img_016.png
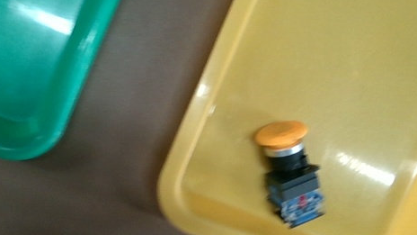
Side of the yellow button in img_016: right.
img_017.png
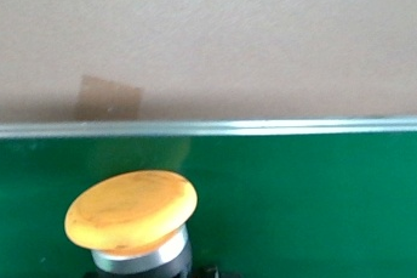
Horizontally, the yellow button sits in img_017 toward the left.
